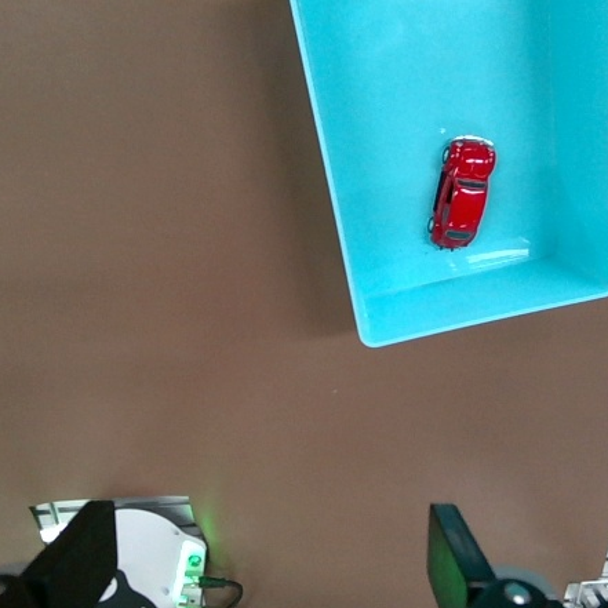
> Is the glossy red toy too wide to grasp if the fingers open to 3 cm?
Yes
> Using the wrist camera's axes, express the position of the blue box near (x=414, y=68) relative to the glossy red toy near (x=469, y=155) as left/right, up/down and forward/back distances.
Left by 5.4 cm / up by 7.7 cm / back by 1.2 cm
